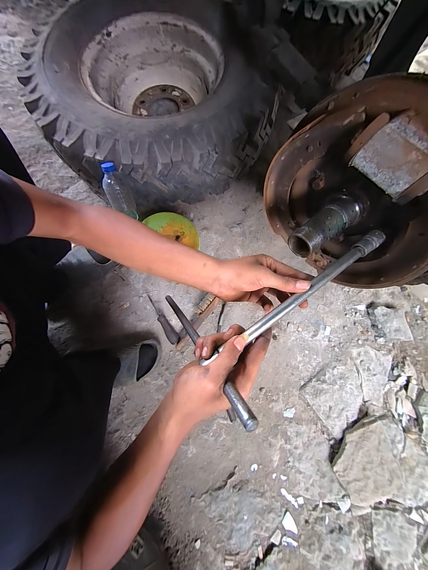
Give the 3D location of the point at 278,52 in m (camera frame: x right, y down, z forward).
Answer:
(0.147, -0.532, 0.432)

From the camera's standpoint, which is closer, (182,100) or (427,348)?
(427,348)

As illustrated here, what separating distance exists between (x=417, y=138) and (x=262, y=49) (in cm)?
54.1

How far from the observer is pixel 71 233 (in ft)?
0.942

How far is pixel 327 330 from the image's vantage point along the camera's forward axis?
0.629 m

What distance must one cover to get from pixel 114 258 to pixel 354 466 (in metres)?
0.808

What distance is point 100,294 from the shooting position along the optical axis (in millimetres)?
585

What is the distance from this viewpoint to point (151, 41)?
0.673 meters

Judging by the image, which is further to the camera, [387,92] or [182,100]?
[182,100]

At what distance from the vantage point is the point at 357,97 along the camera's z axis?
212 millimetres

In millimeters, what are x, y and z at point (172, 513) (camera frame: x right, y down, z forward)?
(-104, 575, 474)

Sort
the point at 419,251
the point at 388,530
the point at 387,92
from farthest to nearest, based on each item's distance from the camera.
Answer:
the point at 388,530 > the point at 419,251 > the point at 387,92

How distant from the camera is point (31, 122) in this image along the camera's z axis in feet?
2.272

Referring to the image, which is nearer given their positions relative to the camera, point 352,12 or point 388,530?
point 388,530

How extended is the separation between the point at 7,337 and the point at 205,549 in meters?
0.688

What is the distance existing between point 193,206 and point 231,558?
1.031 meters

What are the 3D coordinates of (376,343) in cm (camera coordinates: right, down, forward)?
(53.1, 19.0, 61.5)

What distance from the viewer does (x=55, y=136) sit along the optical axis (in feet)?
1.608

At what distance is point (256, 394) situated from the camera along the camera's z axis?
0.578 m

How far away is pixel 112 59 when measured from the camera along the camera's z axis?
0.648 meters

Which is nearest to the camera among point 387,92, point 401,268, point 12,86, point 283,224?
point 387,92

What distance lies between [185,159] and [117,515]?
0.692 m

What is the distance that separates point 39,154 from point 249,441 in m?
1.180
